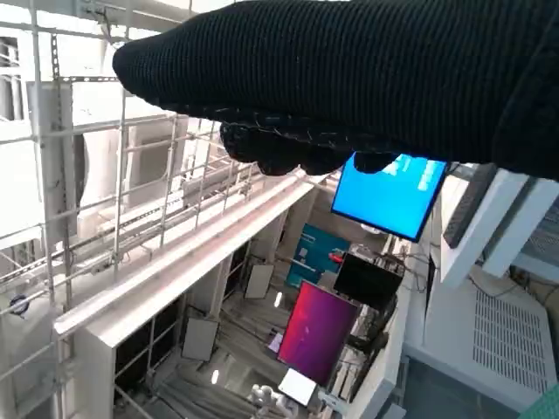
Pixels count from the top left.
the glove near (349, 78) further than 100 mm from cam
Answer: No
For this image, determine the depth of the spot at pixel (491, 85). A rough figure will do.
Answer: About 52 mm
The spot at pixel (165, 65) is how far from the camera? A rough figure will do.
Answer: About 77 mm
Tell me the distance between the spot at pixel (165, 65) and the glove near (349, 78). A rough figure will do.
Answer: About 41 mm
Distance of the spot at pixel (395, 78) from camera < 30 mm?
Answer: No
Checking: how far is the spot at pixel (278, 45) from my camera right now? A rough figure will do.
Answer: About 64 mm
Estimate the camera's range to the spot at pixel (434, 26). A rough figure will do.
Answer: About 55 mm
